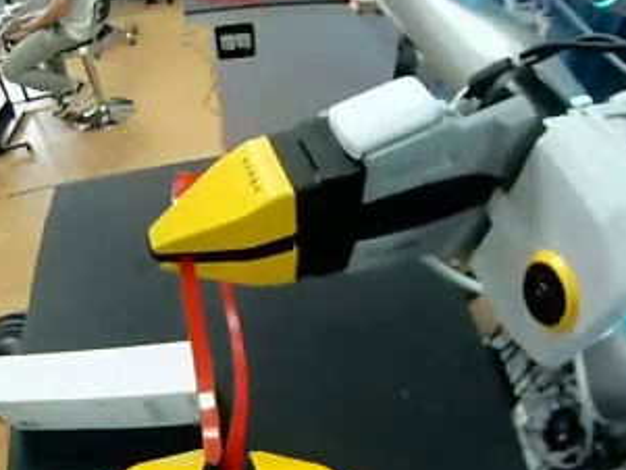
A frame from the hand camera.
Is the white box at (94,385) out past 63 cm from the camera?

No.

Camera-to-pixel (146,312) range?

Approximately 61.2 cm.

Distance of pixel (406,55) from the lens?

Approximately 242.7 cm.

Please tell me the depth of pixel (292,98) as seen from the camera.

Approximately 189.3 cm.

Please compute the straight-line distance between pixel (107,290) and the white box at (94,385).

Approximately 24.6 cm.

